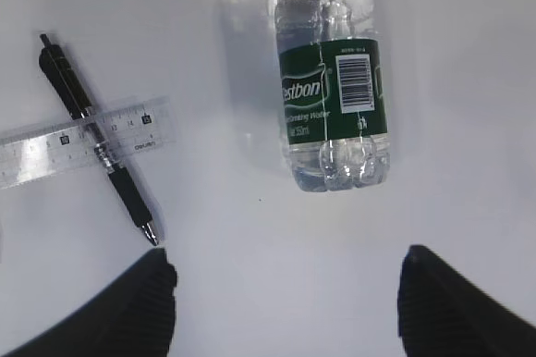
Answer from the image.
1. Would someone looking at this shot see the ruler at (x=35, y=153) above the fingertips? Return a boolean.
True.
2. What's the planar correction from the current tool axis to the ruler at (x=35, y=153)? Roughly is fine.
Left by 0.15 meters and down by 0.04 meters.
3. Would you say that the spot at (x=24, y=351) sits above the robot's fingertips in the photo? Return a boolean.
False.
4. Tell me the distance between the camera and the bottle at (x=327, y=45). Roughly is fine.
0.25 meters.
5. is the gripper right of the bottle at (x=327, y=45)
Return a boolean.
False
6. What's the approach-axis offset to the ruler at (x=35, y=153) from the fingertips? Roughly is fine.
0.16 meters.
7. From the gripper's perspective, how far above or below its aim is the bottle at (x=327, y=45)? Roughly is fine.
Up by 0.03 meters.
